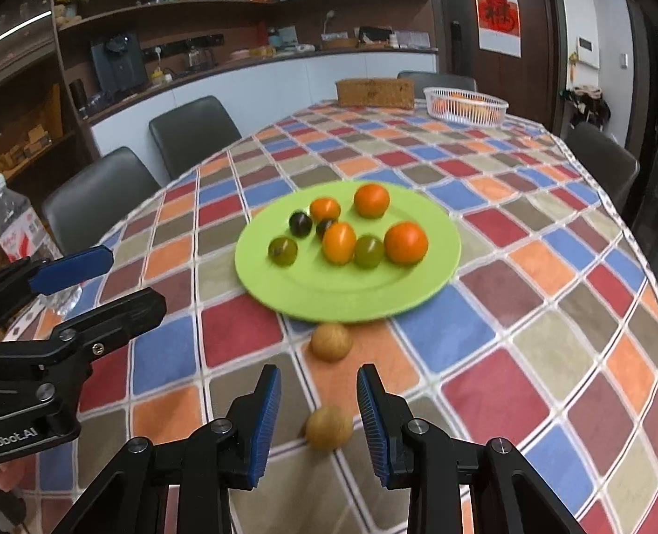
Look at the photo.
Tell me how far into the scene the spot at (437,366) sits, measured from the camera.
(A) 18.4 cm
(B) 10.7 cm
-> A
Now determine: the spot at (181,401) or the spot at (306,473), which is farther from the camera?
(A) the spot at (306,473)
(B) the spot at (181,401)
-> B
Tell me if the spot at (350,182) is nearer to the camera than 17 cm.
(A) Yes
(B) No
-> B
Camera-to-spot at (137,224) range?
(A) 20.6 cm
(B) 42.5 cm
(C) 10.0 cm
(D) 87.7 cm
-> B
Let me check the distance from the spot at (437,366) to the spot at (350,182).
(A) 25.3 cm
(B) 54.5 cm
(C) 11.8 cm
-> A
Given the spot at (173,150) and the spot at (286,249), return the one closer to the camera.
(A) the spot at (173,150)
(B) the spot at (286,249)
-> B
